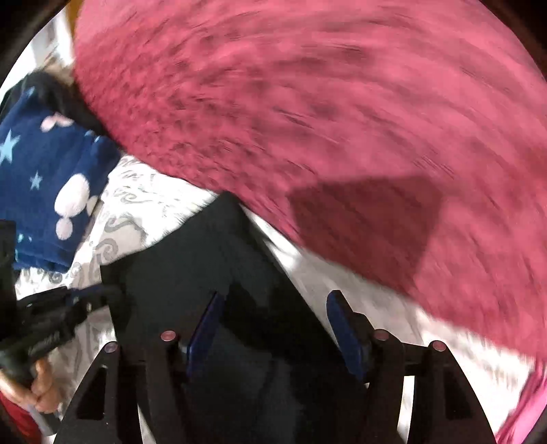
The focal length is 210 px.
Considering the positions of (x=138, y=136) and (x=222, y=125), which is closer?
(x=222, y=125)

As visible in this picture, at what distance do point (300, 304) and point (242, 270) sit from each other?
2.04 inches

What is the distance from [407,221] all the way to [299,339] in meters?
0.106

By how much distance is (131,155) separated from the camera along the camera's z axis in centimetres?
25.3

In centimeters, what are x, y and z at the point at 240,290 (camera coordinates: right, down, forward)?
(-2.5, 4.2, 15.5)

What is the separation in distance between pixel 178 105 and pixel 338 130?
122 millimetres

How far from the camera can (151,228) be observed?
198 mm

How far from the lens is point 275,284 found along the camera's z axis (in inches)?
6.09

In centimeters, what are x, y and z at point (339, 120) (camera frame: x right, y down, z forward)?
(2.9, -5.0, 7.8)

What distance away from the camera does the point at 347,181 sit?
0.100 meters

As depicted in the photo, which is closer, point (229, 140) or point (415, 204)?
point (415, 204)

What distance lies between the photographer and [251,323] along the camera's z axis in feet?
0.471

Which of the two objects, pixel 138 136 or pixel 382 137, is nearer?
pixel 382 137

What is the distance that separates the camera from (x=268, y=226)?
7.06 inches

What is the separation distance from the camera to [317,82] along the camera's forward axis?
2.72 inches

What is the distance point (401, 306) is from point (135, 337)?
230mm

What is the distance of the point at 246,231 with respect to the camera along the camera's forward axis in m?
0.174
